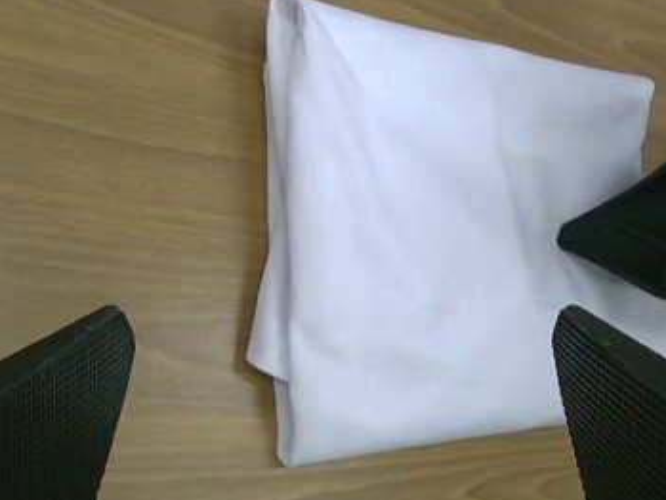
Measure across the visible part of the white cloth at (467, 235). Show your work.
Actual span ≈ 19.9 cm
Opposite edges: (456, 438), (479, 43)
Apparent span = sqrt((479 - 456)^2 + (438 - 43)^2) = 396 px
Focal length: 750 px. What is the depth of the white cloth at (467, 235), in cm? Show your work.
Depth = focal length * actual span / apparent span = 750 * 19.9 / 396 = 37.7 cm
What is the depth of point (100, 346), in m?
0.13
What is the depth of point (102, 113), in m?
0.30
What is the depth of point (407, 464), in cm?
34.2
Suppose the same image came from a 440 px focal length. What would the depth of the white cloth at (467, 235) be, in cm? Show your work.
Depth = focal length * actual span / apparent span = 440 * 19.9 / 396 = 22.1 cm
